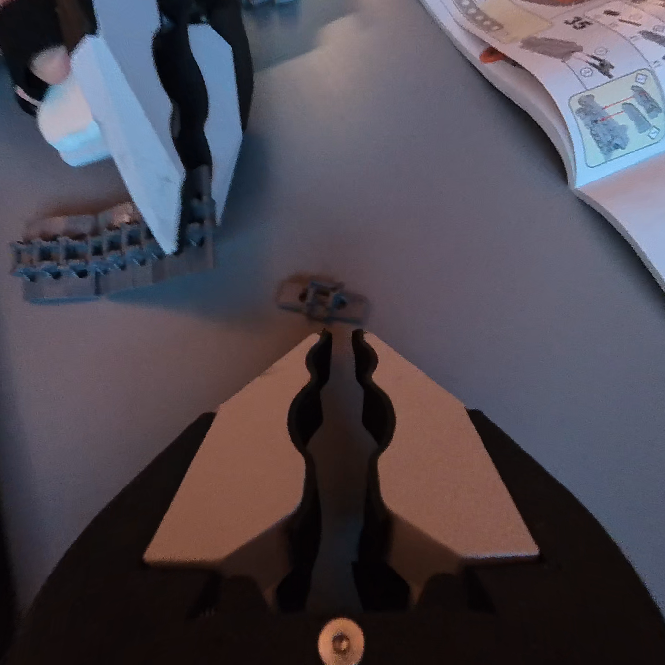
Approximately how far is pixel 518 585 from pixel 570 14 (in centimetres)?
25.7

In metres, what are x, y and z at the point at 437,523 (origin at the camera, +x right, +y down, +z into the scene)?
(0.019, 0.034, 0.066)

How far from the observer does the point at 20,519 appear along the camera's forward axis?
0.502 ft

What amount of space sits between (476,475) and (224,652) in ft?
0.171

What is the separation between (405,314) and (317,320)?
0.123ft

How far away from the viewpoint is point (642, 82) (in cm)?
17.2

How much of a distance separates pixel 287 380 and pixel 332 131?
0.507ft

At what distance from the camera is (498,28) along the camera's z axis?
0.212 m

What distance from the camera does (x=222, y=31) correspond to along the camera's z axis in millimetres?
189

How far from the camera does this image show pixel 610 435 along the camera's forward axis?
0.449 feet

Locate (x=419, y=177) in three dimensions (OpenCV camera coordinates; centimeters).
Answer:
(4.2, -7.1, 19.3)

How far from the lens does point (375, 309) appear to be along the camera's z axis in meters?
0.170

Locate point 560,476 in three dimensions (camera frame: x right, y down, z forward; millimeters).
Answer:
(82, 52, 134)

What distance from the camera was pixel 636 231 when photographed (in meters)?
0.159

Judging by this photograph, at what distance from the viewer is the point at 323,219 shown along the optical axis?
191mm

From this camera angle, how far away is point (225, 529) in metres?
0.066
